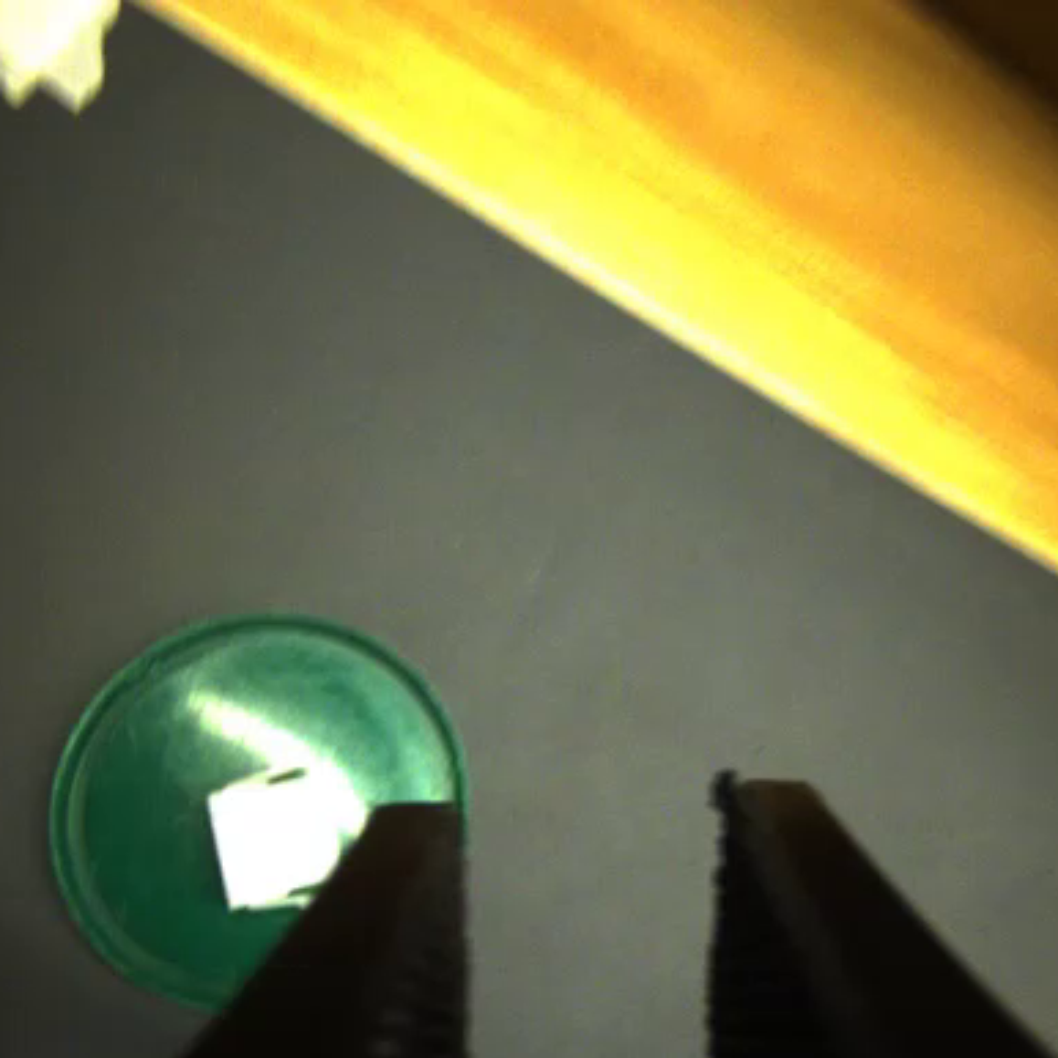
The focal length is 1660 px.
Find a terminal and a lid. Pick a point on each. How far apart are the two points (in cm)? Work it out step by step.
Terminal: pixel (264, 842), depth ≈ 27.6 cm
Lid: pixel (149, 768), depth ≈ 27.5 cm
Offset in the image plane ≈ 2.2 cm
Depth offset = 27.6 - 27.5 = 0.1 cm
Total distance = √(offset in the image plane² + depth offset²) = √(2.2² + 0.1²) = 2.2 cm
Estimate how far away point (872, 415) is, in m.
0.311
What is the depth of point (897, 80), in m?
0.319
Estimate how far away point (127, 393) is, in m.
0.282
